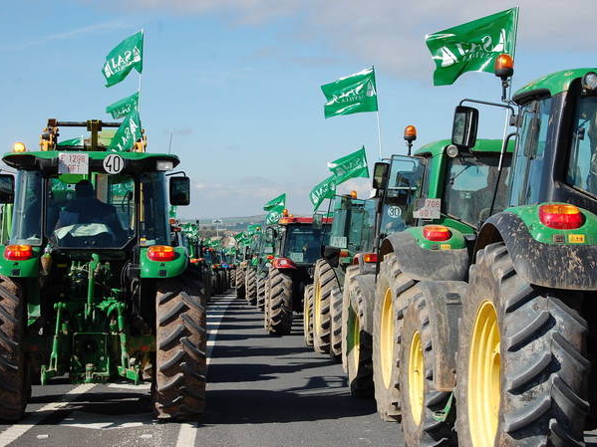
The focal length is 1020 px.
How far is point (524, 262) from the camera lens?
205 inches

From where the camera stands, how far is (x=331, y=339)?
48.5ft

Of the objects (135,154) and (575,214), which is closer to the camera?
(575,214)

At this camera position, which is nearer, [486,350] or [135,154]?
[486,350]

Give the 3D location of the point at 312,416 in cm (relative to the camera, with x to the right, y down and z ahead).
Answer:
(14, 188, 997)

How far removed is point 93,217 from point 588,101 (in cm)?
558

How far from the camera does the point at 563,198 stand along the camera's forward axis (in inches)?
232

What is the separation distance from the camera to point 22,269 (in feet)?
30.9

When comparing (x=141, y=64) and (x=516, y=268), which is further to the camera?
(x=141, y=64)

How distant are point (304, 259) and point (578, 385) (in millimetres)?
16361

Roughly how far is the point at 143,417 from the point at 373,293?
277 cm

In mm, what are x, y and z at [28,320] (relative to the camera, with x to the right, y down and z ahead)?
(-2558, 916, 9721)

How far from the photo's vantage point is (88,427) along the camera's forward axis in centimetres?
924

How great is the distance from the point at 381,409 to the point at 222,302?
2794 cm

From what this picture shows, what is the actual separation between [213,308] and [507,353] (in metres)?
27.3

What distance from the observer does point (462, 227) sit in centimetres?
1018

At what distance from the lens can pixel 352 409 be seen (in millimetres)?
10392

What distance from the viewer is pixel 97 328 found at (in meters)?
9.66

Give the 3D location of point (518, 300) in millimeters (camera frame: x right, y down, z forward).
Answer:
(1122, 391, 5197)

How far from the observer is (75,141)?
60.4 feet

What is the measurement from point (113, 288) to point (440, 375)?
4189mm

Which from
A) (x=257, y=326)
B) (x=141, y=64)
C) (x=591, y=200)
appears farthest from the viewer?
(x=257, y=326)

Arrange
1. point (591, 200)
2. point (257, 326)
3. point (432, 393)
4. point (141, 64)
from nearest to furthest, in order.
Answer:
point (591, 200), point (432, 393), point (141, 64), point (257, 326)
